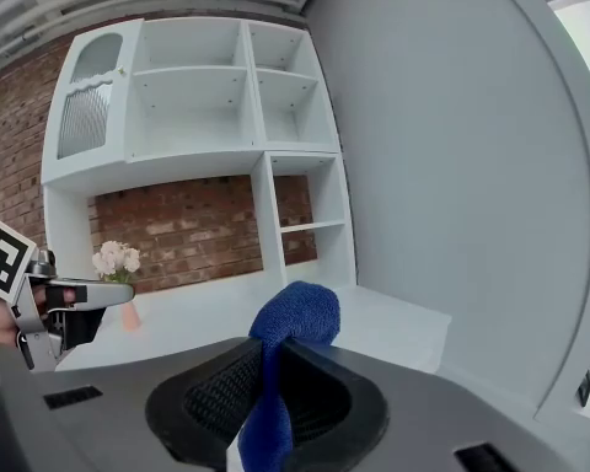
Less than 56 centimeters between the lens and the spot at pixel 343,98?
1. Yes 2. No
2
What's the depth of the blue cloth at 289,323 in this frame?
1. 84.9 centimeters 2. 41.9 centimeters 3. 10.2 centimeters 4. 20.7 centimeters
3
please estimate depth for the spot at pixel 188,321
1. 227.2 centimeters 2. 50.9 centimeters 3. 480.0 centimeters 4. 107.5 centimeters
2
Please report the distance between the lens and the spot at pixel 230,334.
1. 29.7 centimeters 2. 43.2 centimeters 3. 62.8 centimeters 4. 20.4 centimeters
2
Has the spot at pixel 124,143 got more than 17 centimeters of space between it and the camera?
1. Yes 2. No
1
